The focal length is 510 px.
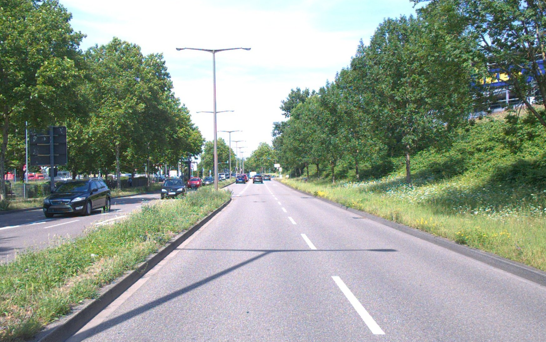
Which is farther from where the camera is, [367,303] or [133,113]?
[133,113]

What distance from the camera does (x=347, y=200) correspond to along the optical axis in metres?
25.9

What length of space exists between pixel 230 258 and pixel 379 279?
10.3ft

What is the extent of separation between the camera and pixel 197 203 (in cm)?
2161

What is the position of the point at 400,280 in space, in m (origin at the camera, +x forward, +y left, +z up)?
(7.73, -1.94, -1.59)

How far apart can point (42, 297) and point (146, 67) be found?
5000 centimetres

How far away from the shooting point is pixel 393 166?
46592 mm

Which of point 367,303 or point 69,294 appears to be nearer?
point 69,294

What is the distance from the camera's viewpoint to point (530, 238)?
9.10 m

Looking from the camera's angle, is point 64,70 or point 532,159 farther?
point 64,70

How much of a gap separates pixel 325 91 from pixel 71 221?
1102 inches

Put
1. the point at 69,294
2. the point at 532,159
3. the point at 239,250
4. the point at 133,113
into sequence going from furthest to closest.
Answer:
the point at 133,113, the point at 532,159, the point at 239,250, the point at 69,294

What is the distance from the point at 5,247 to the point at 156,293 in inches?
265

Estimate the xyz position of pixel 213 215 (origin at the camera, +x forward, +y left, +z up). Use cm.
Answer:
(1952, 230, -164)

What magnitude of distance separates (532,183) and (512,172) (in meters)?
2.06

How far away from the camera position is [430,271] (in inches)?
336

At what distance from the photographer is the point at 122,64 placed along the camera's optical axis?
169 feet

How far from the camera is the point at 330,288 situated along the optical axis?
7.08m

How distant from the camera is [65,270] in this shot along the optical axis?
21.8 feet

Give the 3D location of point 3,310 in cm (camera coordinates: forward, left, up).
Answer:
(467, 250, -123)

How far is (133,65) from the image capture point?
52105 mm

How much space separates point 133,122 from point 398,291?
45.2 m

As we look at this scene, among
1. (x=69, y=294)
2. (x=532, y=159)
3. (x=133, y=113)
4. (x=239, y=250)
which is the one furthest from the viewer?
(x=133, y=113)
